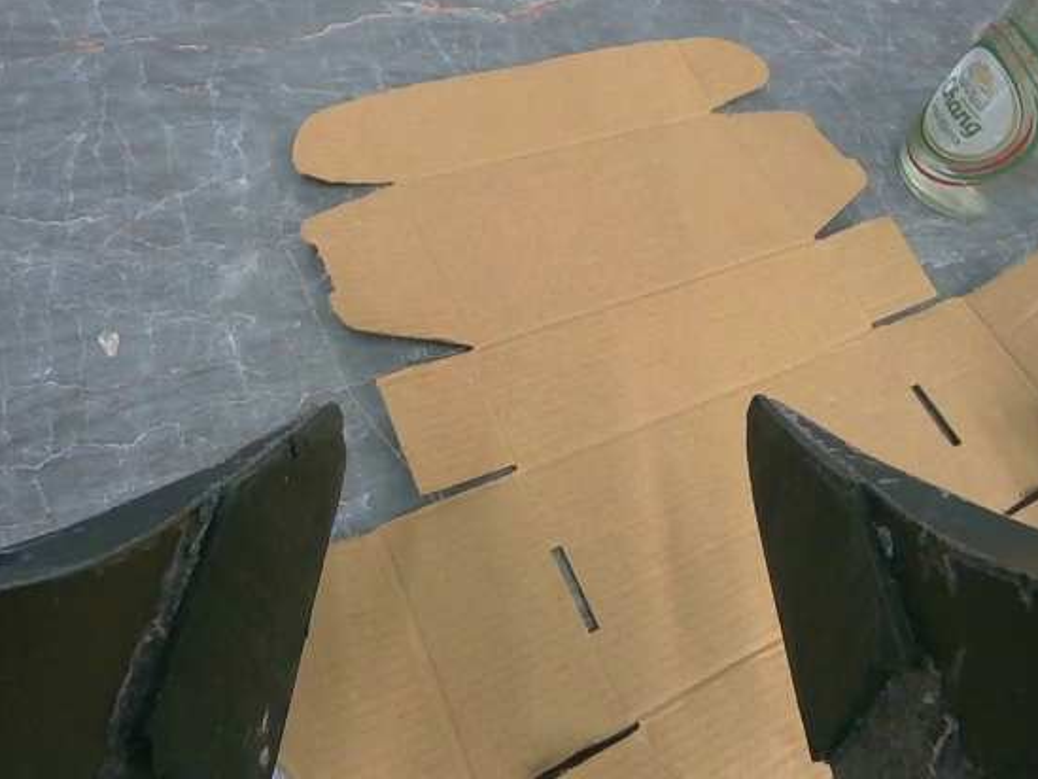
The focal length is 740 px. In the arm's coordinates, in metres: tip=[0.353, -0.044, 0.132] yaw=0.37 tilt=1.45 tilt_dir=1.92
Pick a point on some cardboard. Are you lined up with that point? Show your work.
Cardboard: pixel (577, 225)
Where the gripper would land, going straight down: (485, 578)
Error right in the picture ≈ 0.034 m
Error up in the picture ≈ 0.154 m
Picture right, in the arm's axes = (cos(yaw), sin(yaw)) = (cos(0.37), sin(0.37)) = (0.932, 0.362)
Picture up, in the arm's axes = (-sin(yaw), cos(yaw)) = (-0.362, 0.932)
Move = error right × picture right + error up × picture up = 0.034 × (0.932, 0.362) + 0.154 × (-0.362, 0.932) = (-0.024, 0.156) m
Goal = tip + move = (0.353, -0.044) + (-0.024, 0.156) = (0.329, 0.112) m
Length of the move = √((-0.024)² + 0.156²) = 0.158 m
Lined up (within 0.02 m)? 0.158 ≥ 0.02, so no
